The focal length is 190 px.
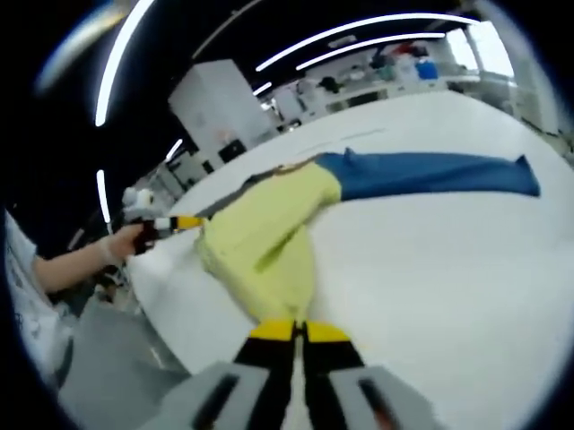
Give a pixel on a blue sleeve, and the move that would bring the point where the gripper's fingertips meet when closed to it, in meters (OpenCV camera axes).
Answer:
(431, 176), offset (0.162, -0.126, 0.058)

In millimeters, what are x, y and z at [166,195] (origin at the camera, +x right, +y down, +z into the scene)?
(-4114, -1133, 4897)

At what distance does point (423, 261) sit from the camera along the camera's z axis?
0.132 meters

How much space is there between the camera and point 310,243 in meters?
0.218

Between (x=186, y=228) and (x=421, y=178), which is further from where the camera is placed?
(x=186, y=228)

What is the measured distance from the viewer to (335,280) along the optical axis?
6.54 inches

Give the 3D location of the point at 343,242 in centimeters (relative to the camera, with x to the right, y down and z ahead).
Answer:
(5.2, 1.2, 19.6)

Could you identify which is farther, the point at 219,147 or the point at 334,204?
the point at 219,147

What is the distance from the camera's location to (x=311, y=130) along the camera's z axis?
78.7 cm

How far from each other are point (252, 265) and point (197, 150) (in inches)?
141.69

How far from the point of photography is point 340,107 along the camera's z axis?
2.367 metres

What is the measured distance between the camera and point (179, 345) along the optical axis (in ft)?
0.617

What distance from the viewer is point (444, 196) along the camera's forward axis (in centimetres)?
16.4

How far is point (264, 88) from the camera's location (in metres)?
4.448

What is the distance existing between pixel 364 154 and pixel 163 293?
510 mm

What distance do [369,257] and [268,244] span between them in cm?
11.6

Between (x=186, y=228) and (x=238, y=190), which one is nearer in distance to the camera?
(x=186, y=228)

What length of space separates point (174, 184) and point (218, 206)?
19.361 ft
